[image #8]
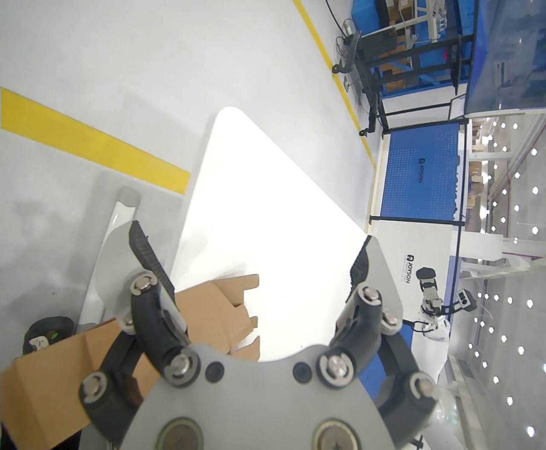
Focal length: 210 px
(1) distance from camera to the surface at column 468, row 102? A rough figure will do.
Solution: Close to 2.0 m.
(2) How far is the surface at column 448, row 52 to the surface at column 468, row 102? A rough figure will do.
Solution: Approximately 0.7 m.
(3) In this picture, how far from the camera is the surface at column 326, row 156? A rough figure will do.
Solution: I'd estimate 1.8 m.
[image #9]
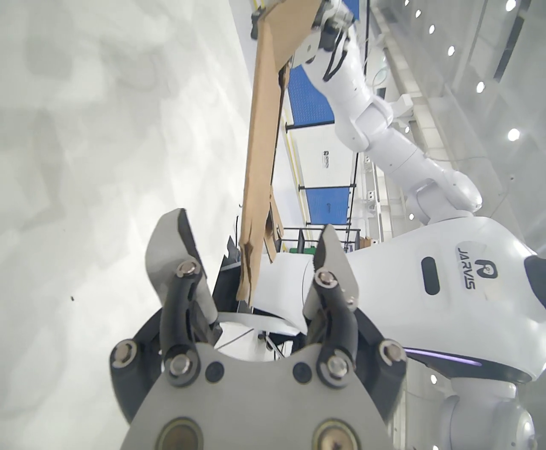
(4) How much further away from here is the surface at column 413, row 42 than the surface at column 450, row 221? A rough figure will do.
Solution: The gap is 4.1 m.
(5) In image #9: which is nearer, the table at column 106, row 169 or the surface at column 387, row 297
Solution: It's the table at column 106, row 169.
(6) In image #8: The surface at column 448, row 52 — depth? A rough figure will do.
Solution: Approximately 1.6 m.
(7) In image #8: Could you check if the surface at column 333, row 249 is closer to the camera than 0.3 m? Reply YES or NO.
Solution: NO
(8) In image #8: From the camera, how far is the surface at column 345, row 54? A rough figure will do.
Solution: 1.9 m.
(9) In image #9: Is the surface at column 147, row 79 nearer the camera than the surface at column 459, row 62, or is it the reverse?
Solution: the surface at column 147, row 79
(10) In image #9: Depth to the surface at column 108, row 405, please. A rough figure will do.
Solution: The surface at column 108, row 405 sits about 0.2 m away.
